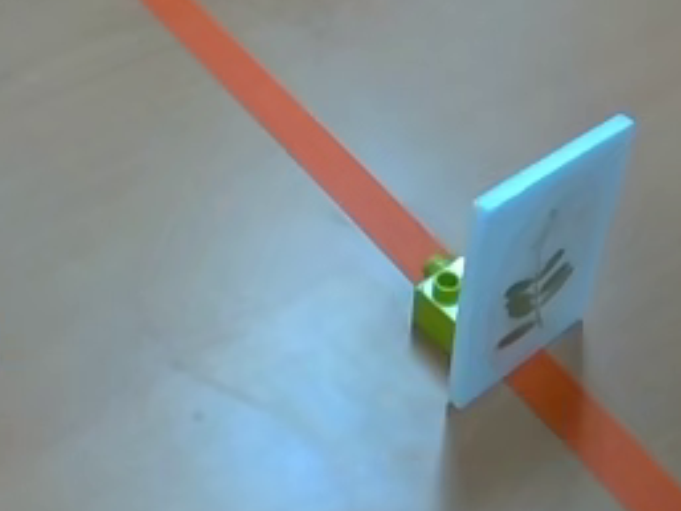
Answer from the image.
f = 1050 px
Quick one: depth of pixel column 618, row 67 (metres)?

about 0.441m

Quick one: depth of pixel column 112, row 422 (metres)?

about 0.332m

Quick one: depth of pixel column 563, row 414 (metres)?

about 0.340m

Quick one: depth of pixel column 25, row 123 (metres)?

about 0.409m

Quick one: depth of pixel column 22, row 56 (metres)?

about 0.432m

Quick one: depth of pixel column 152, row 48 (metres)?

about 0.437m

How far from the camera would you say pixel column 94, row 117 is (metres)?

about 0.412m

